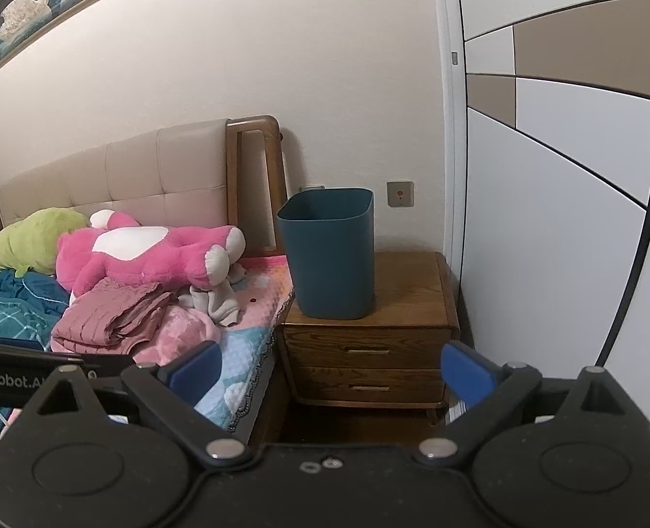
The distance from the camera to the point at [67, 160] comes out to 127.3 cm.
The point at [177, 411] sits 6.9 cm from the camera.
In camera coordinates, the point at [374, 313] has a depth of 100.3 cm.
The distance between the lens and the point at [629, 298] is 22.6 cm.
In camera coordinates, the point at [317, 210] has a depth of 106.1 cm.
